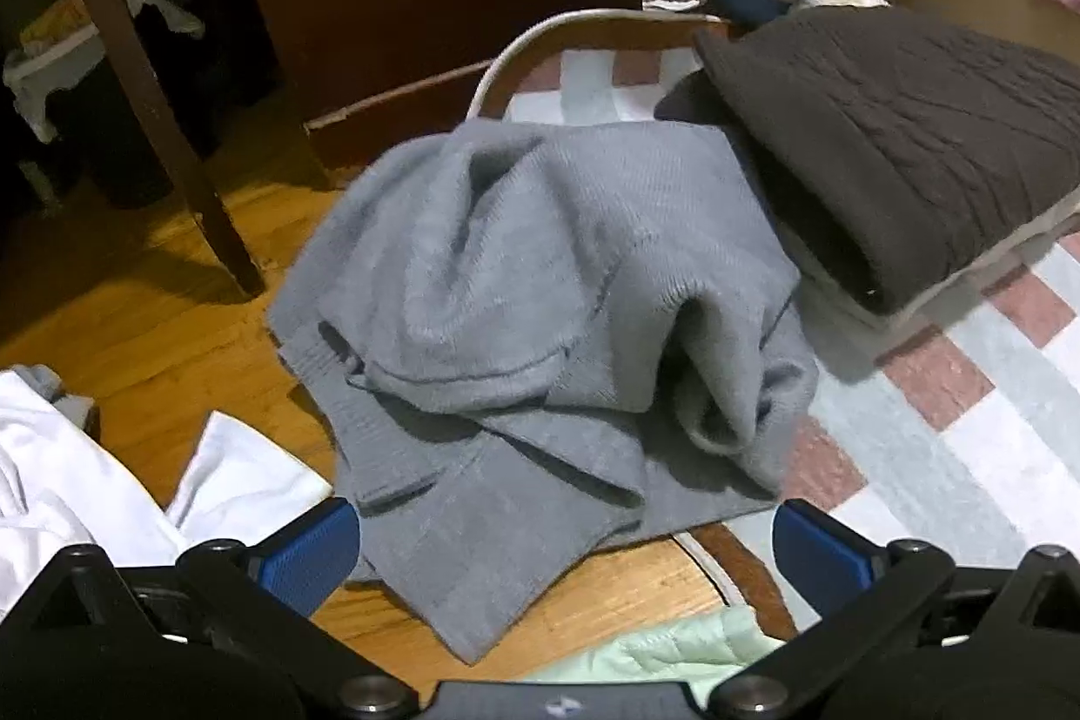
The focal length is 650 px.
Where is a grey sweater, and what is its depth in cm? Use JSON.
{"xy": [543, 336], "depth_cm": 31.9}
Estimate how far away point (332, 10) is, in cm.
49.1
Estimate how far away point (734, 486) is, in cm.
32.3
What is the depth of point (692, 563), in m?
0.306
